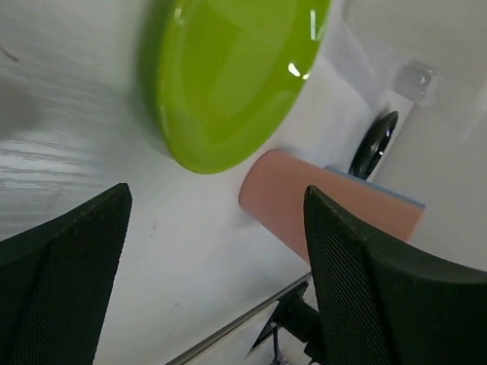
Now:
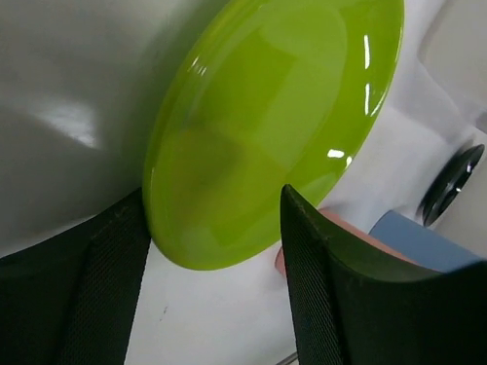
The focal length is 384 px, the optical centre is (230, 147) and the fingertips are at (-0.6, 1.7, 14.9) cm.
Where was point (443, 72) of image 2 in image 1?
[364, 27]
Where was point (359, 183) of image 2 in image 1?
[303, 130]
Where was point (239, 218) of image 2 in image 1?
[225, 122]
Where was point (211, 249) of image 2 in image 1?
[201, 145]
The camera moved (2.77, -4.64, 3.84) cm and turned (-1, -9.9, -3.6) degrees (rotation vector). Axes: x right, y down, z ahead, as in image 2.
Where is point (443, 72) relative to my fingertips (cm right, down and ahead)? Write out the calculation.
Match in image 1: (364, 27)
Lens distortion: small
Without the rotation = (364, 27) rotated by (1, 9.9, 3.6) degrees = (454, 21)
Disparity in y = 21 - 72 = -51 px
Pixels from centre = 21 - 147 = -126 px
Depth = (focal length * move down - pixels from centre * move ahead) / disparity = (384 * (-4.64) - (-126) * 3.84) / (-51) = (-1781.76 - (-483.84)) / (-51) = -1297.92 / (-51) = 25.4 cm
Right of the camera ≈ 14.3 cm
Down from the camera ≈ -5.0 cm
Offset = (right, down, depth) - fingertips = (14.3, -5.0, 25.4) - (-0.6, 1.7, 14.9) = (14.9, -6.7, 10.5) cm
Between the fingers? no
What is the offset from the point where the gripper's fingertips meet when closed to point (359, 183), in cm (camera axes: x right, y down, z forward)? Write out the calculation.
Match in image 1: (303, 130)
Lens distortion: small
Without the rotation = (303, 130) rotated by (1, 9.9, 3.6) degrees = (376, 129)
Disparity in y = 129 - 183 = -54 px
Pixels from centre = 129 - 147 = -18 px
Depth = (focal length * move down - pixels from centre * move ahead) / disparity = (384 * (-4.64) - (-18) * 3.84) / (-54) = (-1781.76 - (-69.12)) / (-54) = -1712.64 / (-54) = 31.7 cm
Right of the camera ≈ 10.8 cm
Down from the camera ≈ 3.0 cm
Offset = (right, down, depth) - fingertips = (10.8, 3.0, 31.7) - (-0.6, 1.7, 14.9) = (11.4, 1.3, 16.8) cm
Between the fingers? no
